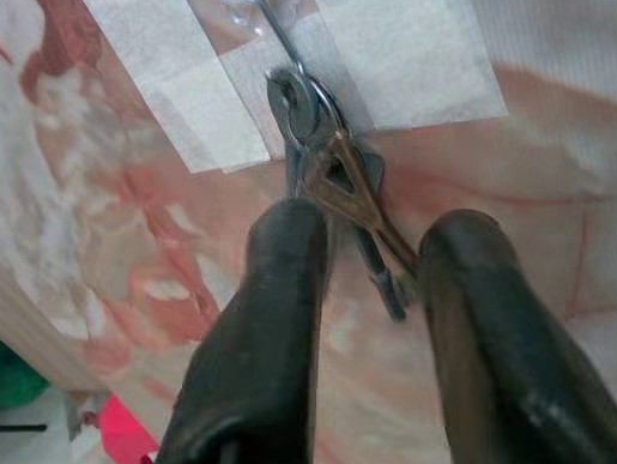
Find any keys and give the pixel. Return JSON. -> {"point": [343, 185]}
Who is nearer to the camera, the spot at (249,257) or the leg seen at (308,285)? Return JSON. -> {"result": null}
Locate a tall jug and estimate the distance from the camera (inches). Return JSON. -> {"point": null, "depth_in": null}
